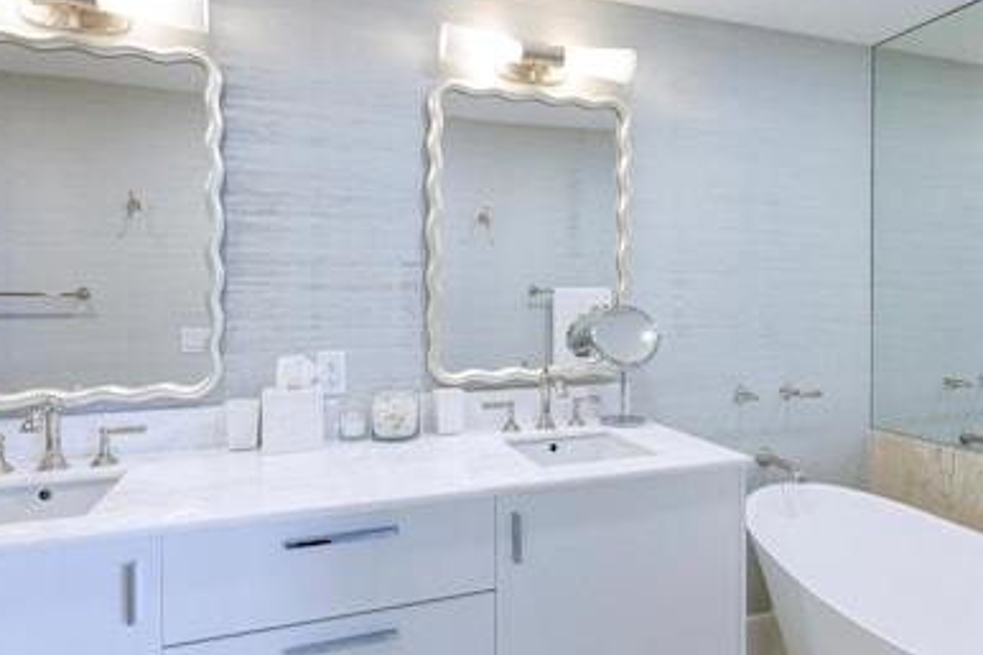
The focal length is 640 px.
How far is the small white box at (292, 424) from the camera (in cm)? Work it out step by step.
Opposite edges: (292, 388), (292, 452)
True size ~ 17.4 cm
Size in the image = 452 - 388 = 64 px
Depth = focal length * true size / size in the image = 640 * 17.4 / 64 = 174.0 cm
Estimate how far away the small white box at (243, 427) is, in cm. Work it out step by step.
Opposite edges: (241, 398), (241, 451)
True size ~ 14.6 cm
Size in the image = 451 - 398 = 53 px
Depth = focal length * true size / size in the image = 640 * 14.6 / 53 = 176.3 cm
